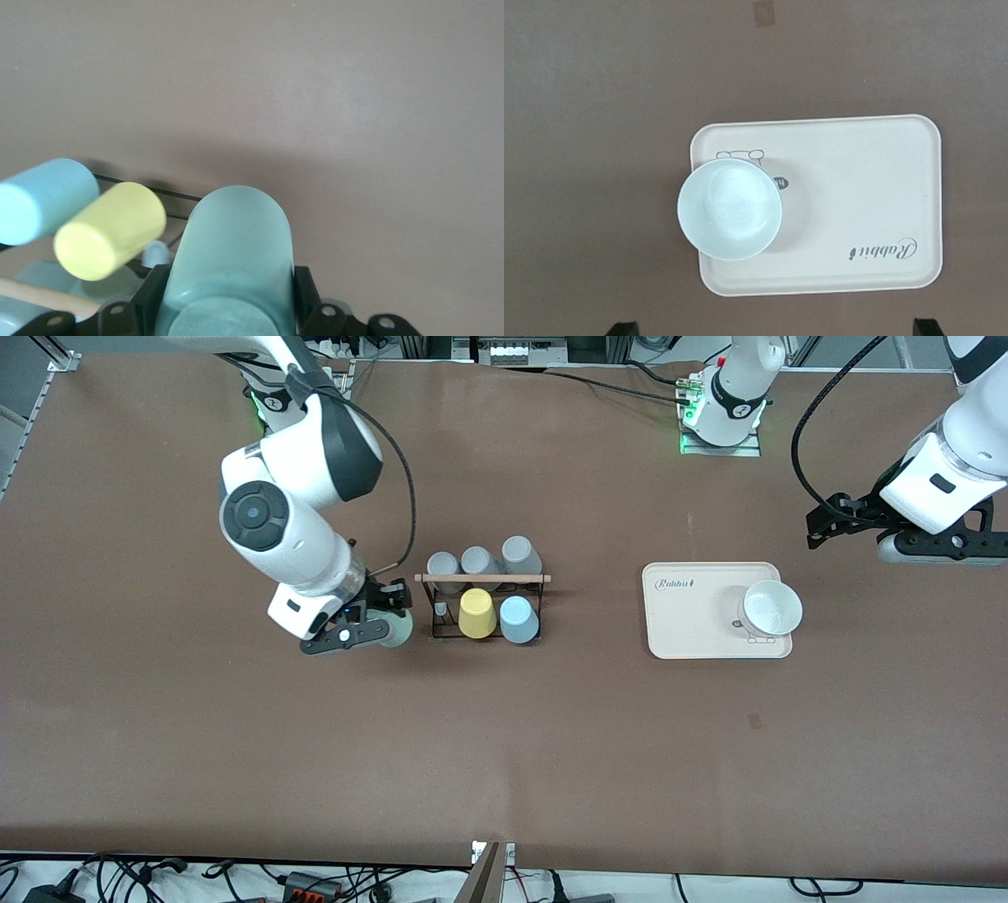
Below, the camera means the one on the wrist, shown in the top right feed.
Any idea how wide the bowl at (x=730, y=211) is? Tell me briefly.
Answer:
For the bowl at (x=730, y=211), the width is 11.8 cm.
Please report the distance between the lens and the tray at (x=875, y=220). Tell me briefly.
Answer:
The tray at (x=875, y=220) is at a depth of 57.9 cm.
